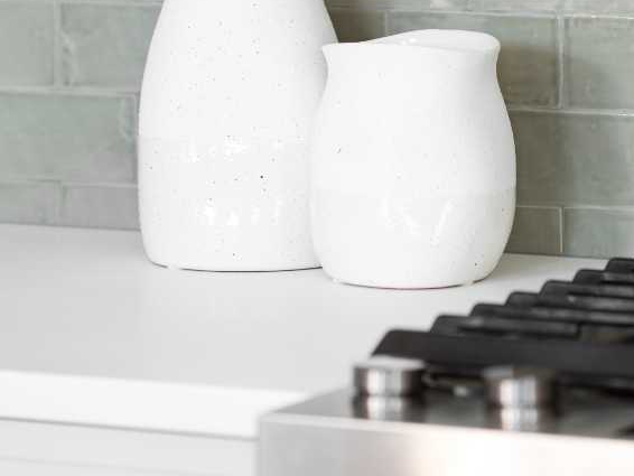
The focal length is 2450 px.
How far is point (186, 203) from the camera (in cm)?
200.4
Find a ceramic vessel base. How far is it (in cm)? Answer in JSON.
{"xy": [412, 239], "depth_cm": 192.6}
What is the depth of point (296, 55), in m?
2.01
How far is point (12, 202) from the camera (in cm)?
225.0
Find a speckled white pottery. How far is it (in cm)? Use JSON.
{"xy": [231, 111], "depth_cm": 198.8}
